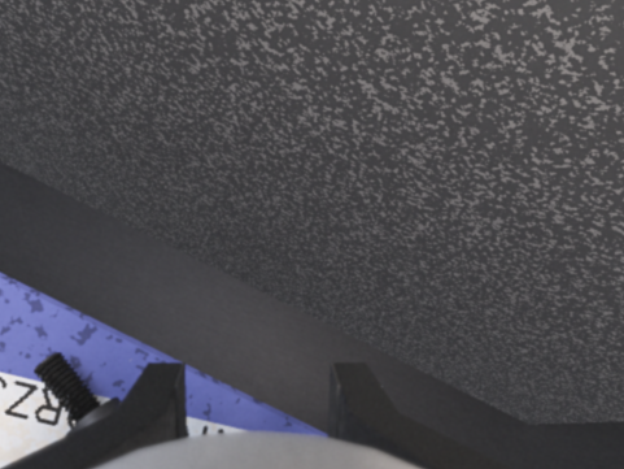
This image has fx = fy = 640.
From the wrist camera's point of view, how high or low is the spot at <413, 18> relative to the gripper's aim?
Just 13.4 centimeters up.
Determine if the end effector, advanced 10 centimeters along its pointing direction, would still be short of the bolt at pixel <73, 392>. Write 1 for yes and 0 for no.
0
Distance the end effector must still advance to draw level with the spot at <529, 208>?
Looks like 36.7 centimeters.
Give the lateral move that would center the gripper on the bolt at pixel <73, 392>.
6.5 centimeters to the left or so.
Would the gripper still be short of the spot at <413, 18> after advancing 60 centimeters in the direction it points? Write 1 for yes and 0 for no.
0
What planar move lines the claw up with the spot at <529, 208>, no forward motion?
Shift it 22.0 centimeters to the right and 1.0 centimeters up.
